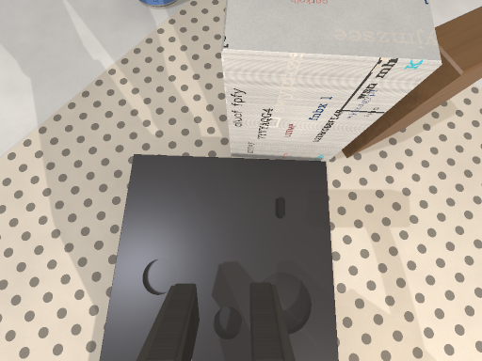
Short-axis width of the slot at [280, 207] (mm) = 7
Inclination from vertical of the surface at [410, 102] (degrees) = 0
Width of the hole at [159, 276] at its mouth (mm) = 22
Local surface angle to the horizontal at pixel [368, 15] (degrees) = 0
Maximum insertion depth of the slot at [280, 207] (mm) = 10
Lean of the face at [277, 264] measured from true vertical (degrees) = 90
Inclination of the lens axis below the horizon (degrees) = 76
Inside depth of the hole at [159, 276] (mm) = 4
